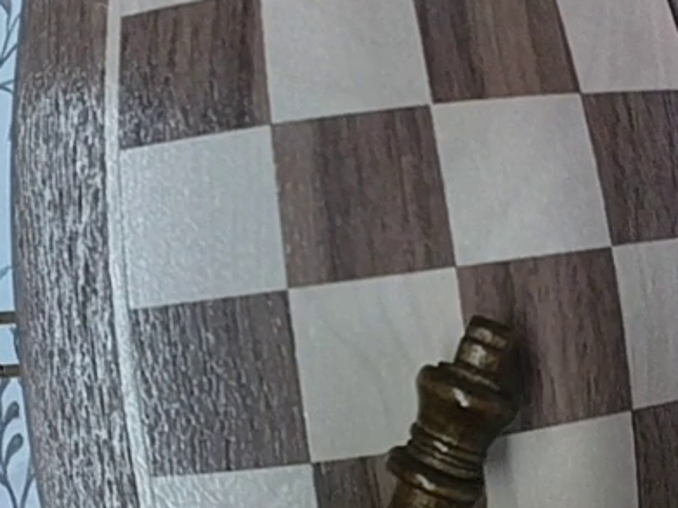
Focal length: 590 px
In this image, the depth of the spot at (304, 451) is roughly 9.8 centimeters.
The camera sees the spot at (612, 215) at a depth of 10.2 centimeters.
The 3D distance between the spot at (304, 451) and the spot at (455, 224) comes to 4.8 centimeters.
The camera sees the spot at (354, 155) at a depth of 10.6 centimeters.
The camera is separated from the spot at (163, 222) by 10.5 centimeters.
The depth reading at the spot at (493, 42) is 10.8 centimeters.
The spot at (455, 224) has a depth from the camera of 10.3 centimeters.
